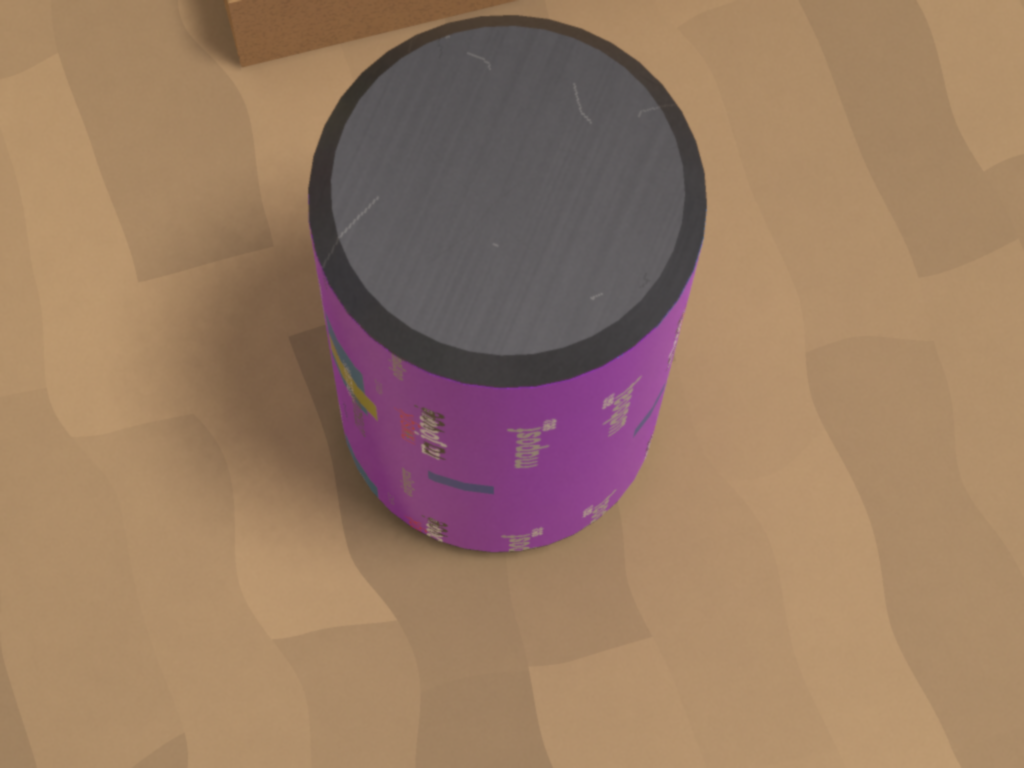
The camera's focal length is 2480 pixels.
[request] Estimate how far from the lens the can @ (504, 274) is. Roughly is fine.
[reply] approx. 40 centimetres
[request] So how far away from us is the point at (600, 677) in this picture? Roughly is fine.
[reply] approx. 51 centimetres
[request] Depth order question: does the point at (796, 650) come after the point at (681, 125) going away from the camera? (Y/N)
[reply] Y
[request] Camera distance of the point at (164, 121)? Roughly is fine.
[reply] approx. 54 centimetres
